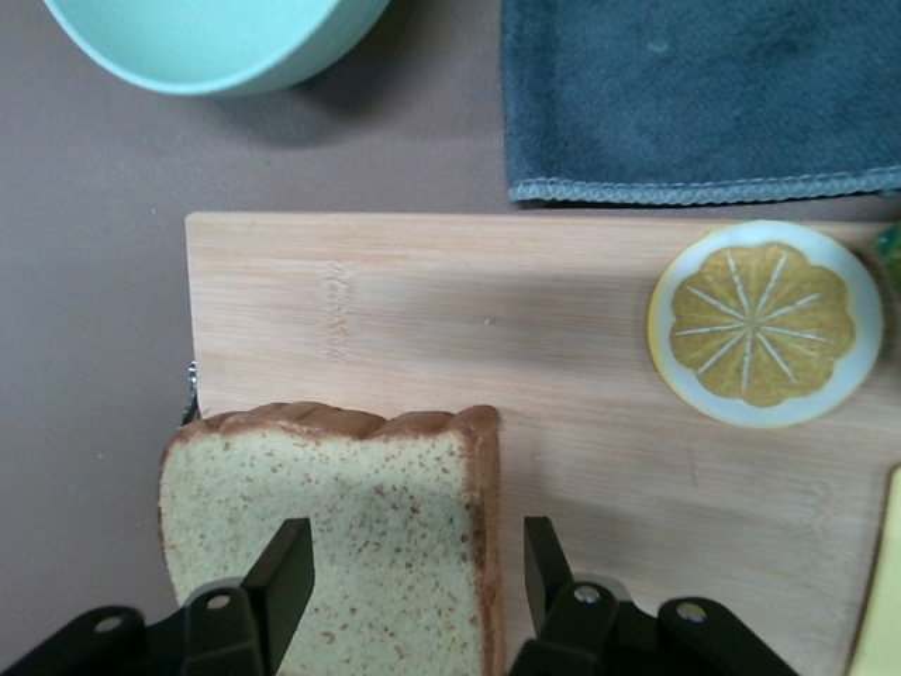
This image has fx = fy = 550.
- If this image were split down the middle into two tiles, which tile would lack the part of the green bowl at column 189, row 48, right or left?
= right
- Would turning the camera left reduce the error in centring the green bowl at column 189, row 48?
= yes
